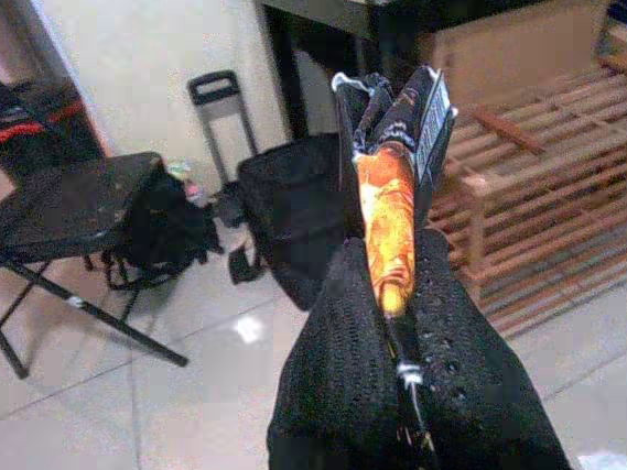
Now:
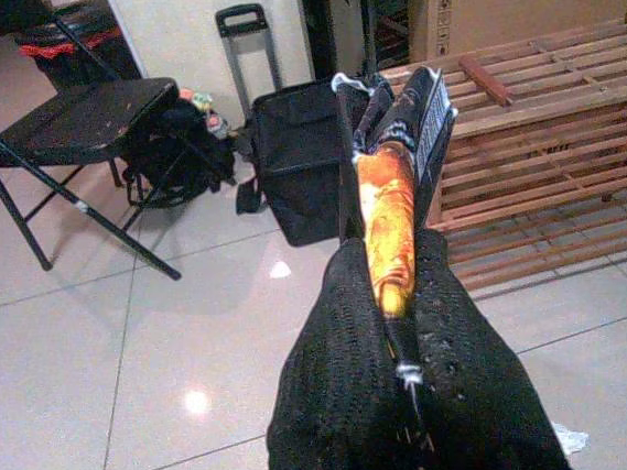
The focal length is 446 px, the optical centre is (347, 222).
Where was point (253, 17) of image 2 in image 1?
[227, 83]
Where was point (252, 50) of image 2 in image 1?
[226, 115]
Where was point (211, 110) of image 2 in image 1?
[188, 179]
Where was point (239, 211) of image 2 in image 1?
[235, 281]
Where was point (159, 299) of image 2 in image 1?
[168, 392]
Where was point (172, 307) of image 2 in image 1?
[186, 398]
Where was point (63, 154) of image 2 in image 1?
[54, 248]
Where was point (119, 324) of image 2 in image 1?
[127, 427]
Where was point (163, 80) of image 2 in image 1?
[147, 155]
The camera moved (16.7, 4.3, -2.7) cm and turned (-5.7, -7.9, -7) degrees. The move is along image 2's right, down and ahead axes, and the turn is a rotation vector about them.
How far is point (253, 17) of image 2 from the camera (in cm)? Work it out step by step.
Same point in image 1: (227, 83)
Lens distortion: small
Without the rotation = (227, 83) rotated by (5.7, 7.9, 7) degrees = (308, 27)
Disparity in x = 308 - 253 = 55 px
Pixels from centre = 308 - 347 = -39 px
Depth = (focal length * move right - pixels from centre * move ahead) / disparity = (446 * 16.7 - (-39) * (-2.7)) / 55 = (7448.2 - 105.3) / 55 = 7342.9 / 55 = 133.5 cm
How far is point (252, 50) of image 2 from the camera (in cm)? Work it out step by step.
Same point in image 1: (226, 115)
Lens distortion: small
Without the rotation = (226, 115) rotated by (5.7, 7.9, 7) degrees = (304, 60)
Disparity in x = 304 - 252 = 52 px
Pixels from centre = 304 - 347 = -43 px
Depth = (focal length * move right - pixels from centre * move ahead) / disparity = (446 * 16.7 - (-43) * (-2.7)) / 52 = (7448.2 - 116.1) / 52 = 7332.1 / 52 = 141.0 cm
